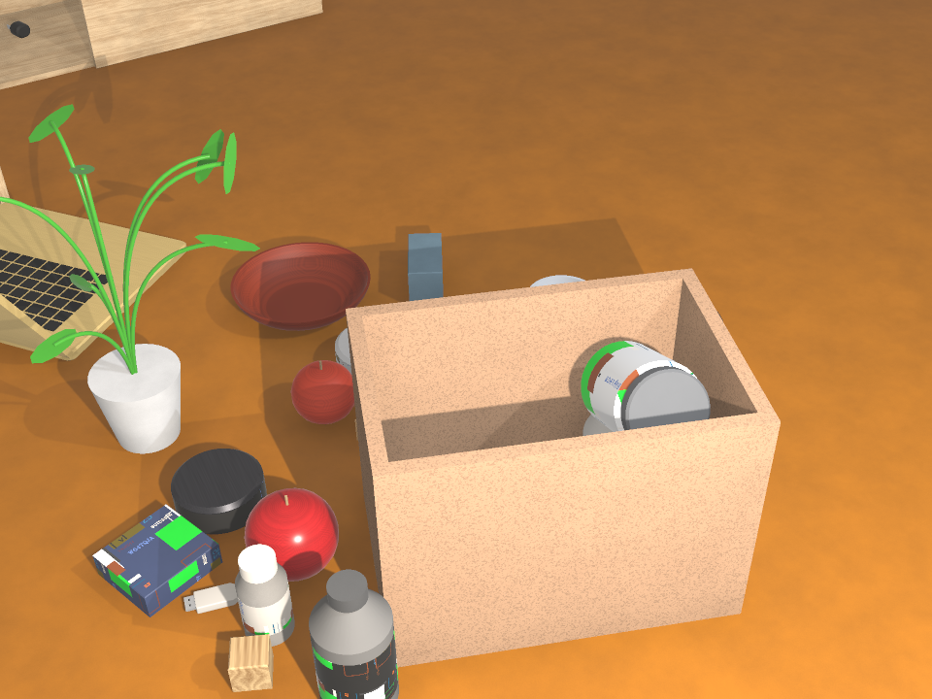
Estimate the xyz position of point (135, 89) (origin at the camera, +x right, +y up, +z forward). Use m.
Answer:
(-0.504, 0.396, 1.781)

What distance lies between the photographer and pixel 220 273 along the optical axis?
4.580 ft

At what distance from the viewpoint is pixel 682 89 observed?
69.07 inches

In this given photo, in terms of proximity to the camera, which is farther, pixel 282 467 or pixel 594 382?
pixel 282 467

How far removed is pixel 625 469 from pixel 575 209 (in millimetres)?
695

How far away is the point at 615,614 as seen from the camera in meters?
0.96

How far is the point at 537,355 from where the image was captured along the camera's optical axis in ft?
3.35

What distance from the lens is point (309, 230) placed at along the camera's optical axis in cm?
146.6

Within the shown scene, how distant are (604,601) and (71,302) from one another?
72.9cm

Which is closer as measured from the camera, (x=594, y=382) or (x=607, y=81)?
(x=594, y=382)

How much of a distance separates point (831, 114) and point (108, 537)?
1.17 m

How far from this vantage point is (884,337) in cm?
128.2

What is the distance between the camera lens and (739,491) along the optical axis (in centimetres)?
89.3

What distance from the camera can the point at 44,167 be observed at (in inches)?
62.97

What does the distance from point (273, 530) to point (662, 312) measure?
38.2 cm

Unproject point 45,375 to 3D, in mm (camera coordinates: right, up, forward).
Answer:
(-451, -28, 1252)

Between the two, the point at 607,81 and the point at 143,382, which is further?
the point at 607,81
